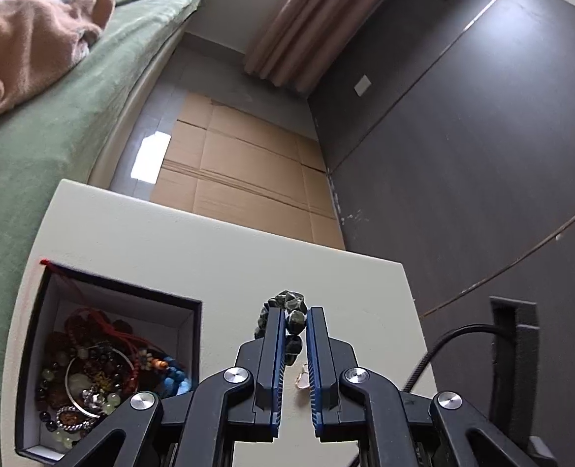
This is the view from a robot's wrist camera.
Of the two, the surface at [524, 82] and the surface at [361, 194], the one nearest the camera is the surface at [524, 82].
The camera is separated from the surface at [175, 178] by 0.88 m.
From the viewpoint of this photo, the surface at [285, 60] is 1.39 m away.
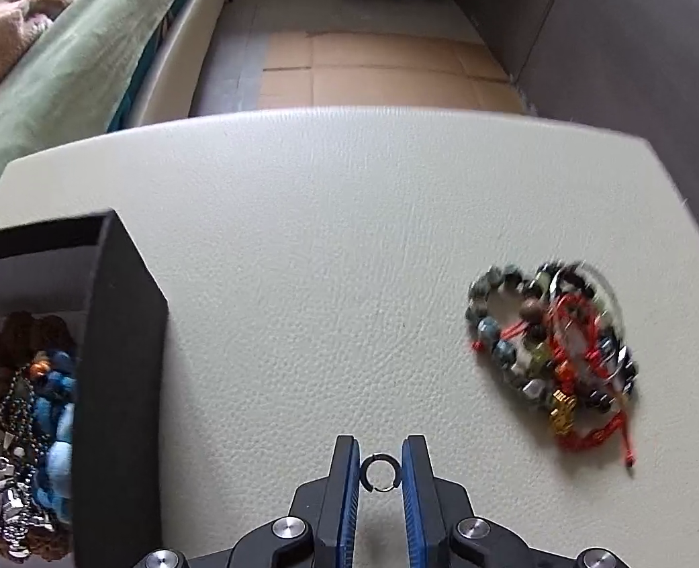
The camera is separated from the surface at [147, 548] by 0.10 m.
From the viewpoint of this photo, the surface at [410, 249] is 0.17 m away.
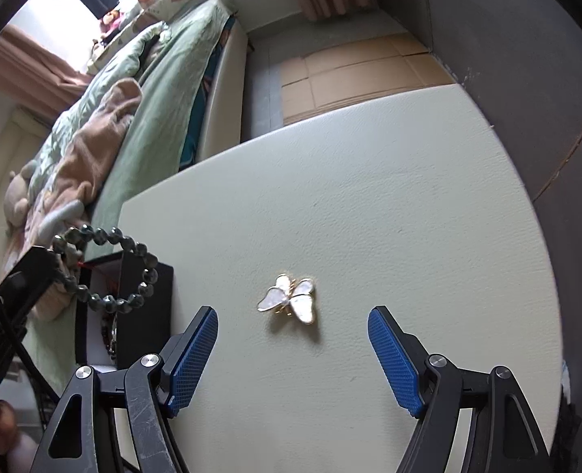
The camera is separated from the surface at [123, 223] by 0.29 m.
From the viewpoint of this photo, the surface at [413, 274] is 0.14 m away.
